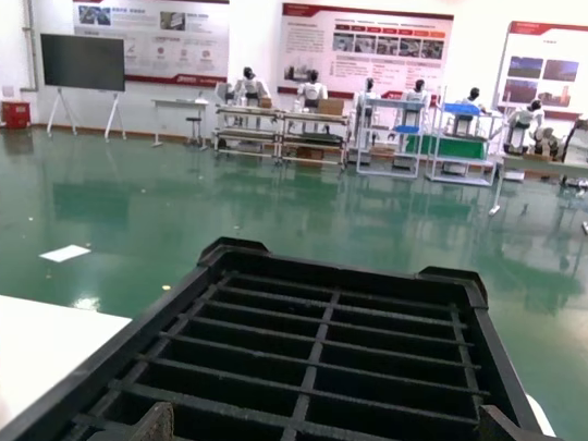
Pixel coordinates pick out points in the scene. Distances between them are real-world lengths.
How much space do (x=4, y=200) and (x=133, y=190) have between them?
3.538 ft

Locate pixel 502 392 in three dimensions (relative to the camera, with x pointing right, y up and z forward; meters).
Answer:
(0.159, -0.131, 0.317)

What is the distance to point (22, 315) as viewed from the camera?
66.0cm

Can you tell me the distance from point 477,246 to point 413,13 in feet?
12.233

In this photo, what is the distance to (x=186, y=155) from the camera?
625.3 centimetres

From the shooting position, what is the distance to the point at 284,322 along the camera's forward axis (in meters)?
0.465

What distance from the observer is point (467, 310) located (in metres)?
0.450

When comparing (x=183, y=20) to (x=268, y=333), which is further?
(x=183, y=20)

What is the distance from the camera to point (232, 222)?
3548 millimetres

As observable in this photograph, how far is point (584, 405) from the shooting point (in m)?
1.726

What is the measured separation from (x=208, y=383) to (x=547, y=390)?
195.6 centimetres

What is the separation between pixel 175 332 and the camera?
0.418 meters

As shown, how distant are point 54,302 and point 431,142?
187.05 inches

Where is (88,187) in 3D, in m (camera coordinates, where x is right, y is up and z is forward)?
(-2.010, 0.319, 4.196)

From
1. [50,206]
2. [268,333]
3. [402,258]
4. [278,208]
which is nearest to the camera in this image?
[268,333]

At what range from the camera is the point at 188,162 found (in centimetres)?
577.9

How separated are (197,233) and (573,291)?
2.693 meters

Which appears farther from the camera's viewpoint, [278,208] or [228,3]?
[228,3]

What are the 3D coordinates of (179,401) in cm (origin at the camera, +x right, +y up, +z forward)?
(-9.1, -14.3, 33.3)

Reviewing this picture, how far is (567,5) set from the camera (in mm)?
5407

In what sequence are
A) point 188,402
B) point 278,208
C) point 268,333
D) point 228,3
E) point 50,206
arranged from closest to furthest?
point 188,402
point 268,333
point 50,206
point 278,208
point 228,3

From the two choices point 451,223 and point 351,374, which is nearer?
point 351,374

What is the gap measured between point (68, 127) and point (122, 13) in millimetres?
1993
